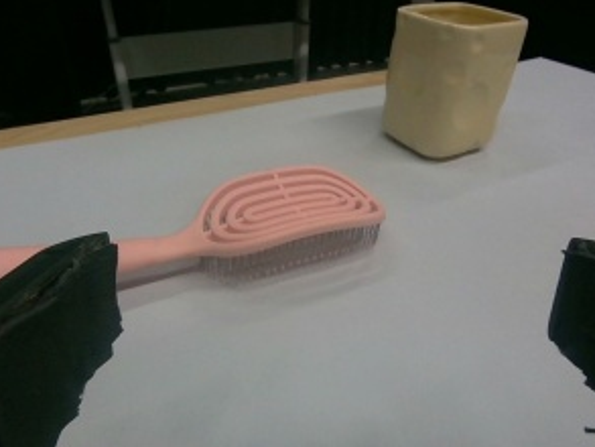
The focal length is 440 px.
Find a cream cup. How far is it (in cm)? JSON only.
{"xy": [453, 78], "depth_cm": 33.6}
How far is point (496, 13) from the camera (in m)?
0.366
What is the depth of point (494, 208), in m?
0.329
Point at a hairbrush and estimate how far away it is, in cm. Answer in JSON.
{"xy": [269, 222], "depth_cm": 24.9}
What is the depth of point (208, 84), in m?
2.085
